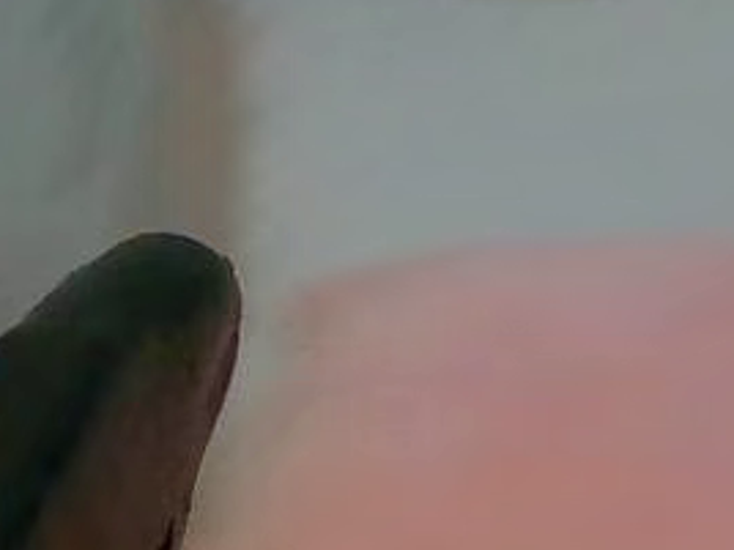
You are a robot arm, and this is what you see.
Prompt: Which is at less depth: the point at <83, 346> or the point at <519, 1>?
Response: That would be the point at <83, 346>.

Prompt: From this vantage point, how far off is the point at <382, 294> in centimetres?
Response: Its depth is about 57.4cm.

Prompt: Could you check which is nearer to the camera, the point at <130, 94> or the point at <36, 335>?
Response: The point at <36, 335>, by the look of it.

